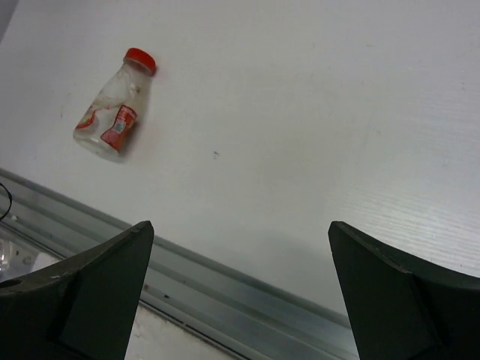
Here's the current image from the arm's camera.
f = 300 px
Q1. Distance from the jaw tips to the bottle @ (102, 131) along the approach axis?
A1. 0.204 metres forward.

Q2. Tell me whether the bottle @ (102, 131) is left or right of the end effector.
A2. Going by the photo, left.

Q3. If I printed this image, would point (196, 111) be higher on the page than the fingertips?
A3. Yes.

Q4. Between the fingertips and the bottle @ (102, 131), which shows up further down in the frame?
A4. The fingertips are further down in the frame.

